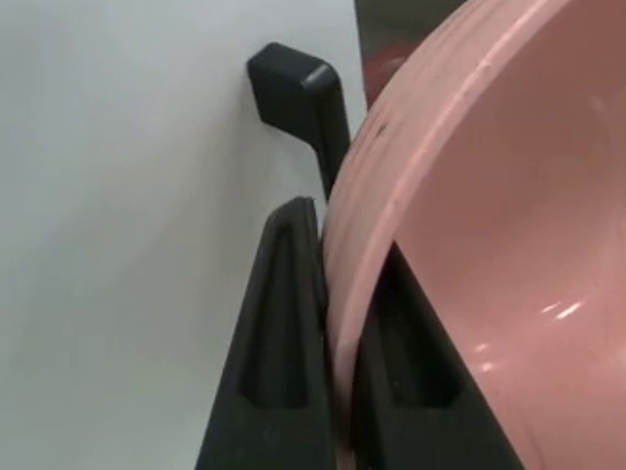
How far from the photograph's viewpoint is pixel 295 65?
0.500 feet

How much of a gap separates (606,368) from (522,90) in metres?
0.08

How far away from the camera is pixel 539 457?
0.16m

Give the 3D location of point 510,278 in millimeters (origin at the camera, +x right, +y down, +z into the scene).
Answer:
(51, 12, 164)

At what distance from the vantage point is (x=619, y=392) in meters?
0.17

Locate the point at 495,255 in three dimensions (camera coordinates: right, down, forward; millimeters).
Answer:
(46, 6, 160)

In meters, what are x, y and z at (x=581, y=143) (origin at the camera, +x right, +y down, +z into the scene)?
(0.064, -0.022, 0.153)

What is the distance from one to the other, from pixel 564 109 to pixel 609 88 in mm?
11

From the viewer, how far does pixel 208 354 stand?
169 mm

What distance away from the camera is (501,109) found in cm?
14.0

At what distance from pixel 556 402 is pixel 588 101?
0.08 m

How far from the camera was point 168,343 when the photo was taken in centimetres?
15.8

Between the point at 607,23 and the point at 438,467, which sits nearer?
the point at 438,467

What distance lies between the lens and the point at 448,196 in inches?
5.75

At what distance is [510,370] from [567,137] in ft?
0.20

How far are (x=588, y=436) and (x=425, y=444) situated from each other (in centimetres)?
11.4

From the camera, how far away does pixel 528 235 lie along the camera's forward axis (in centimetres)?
16.1

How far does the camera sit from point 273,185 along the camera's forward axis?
0.529ft

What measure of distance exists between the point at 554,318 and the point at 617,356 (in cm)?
2.0
